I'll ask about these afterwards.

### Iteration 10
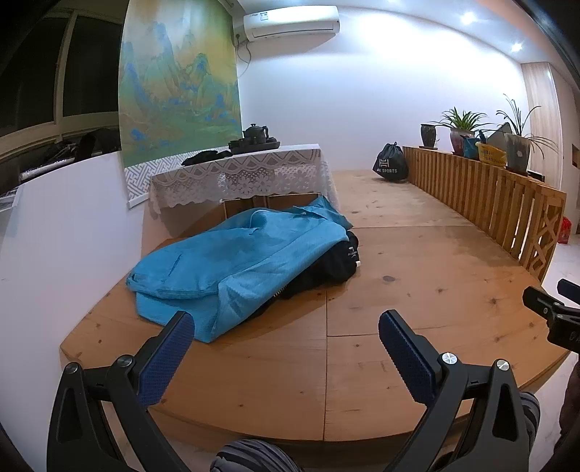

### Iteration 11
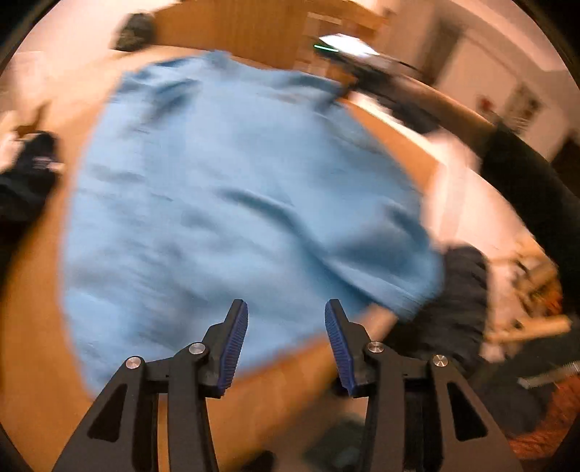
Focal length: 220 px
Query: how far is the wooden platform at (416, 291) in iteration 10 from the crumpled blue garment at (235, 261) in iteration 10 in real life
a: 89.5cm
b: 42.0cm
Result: b
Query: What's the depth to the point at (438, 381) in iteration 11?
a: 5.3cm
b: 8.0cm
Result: a
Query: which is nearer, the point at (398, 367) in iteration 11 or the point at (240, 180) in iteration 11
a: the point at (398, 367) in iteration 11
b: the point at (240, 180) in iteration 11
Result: a
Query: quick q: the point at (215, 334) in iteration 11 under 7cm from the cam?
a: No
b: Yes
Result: a
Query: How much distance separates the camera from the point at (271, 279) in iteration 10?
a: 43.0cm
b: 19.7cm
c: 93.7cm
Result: a
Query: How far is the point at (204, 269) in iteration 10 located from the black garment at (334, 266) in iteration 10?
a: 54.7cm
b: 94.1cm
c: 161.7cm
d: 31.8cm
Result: d
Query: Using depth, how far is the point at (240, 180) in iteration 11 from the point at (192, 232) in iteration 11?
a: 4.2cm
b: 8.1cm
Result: b
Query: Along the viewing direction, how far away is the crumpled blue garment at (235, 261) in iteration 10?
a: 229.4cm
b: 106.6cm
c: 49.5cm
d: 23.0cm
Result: c
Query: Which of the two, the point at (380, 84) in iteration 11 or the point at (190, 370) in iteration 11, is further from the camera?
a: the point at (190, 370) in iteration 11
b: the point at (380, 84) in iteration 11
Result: b
